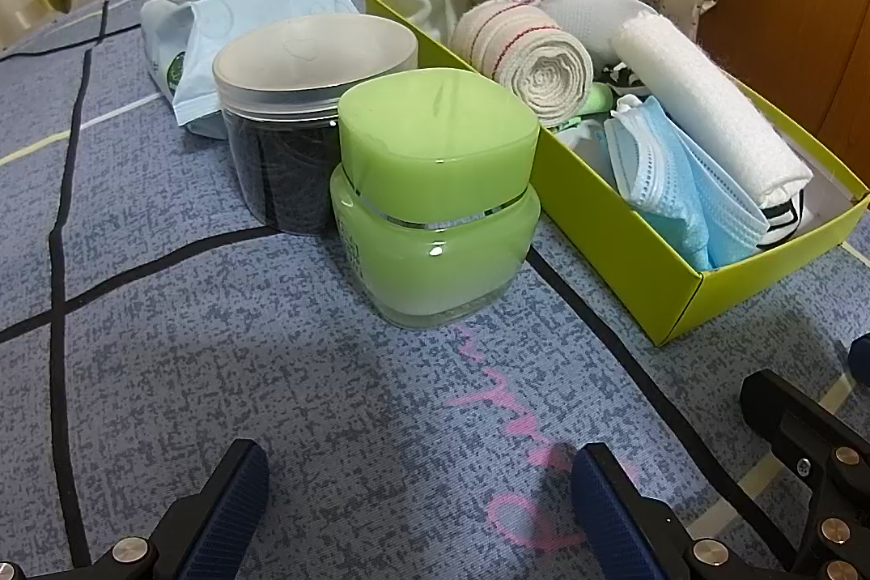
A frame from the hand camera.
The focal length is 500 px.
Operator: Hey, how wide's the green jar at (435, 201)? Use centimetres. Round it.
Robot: 5
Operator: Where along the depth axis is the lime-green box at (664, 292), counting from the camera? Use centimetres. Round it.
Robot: 13
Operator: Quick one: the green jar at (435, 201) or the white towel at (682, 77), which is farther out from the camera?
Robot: white towel
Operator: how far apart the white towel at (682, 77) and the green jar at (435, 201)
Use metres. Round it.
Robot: 0.14
